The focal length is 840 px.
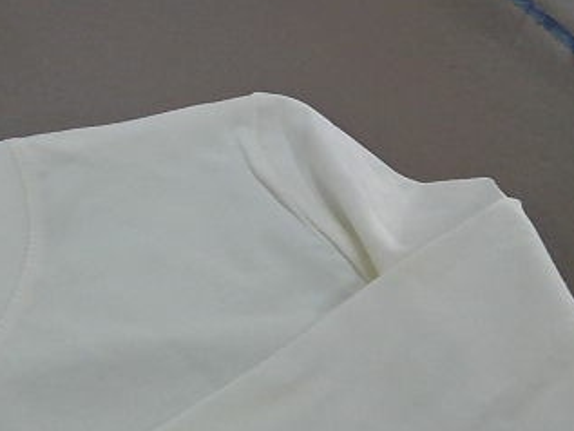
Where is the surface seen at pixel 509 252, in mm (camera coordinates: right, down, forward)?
(92, 15, 345)

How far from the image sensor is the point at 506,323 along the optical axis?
33.0cm

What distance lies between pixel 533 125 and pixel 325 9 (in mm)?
136

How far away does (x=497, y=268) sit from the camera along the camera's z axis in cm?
34.2

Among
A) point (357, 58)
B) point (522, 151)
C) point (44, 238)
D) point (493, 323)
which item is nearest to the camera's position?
point (493, 323)

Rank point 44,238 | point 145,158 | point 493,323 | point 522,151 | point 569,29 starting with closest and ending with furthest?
1. point 493,323
2. point 44,238
3. point 145,158
4. point 522,151
5. point 569,29

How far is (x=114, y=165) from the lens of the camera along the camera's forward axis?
15.15 inches

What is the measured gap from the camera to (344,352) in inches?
12.80

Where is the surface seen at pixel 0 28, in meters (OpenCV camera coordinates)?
(-0.150, -0.098, 0.443)

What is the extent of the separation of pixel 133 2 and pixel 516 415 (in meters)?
0.300

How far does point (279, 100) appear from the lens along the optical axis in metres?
0.410

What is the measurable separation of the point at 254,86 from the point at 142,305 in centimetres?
14.4

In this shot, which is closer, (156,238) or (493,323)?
(493,323)

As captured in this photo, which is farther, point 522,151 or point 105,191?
point 522,151

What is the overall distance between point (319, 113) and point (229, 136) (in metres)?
0.051

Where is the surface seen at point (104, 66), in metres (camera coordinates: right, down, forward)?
(-0.094, -0.077, 0.433)

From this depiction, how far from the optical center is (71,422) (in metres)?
0.311

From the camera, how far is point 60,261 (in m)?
0.353

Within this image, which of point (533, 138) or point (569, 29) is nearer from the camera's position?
point (533, 138)

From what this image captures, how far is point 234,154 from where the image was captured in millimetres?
396

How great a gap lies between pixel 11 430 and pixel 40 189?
0.368 feet

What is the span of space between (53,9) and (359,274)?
23.0 cm

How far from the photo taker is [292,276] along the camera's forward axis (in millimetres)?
358
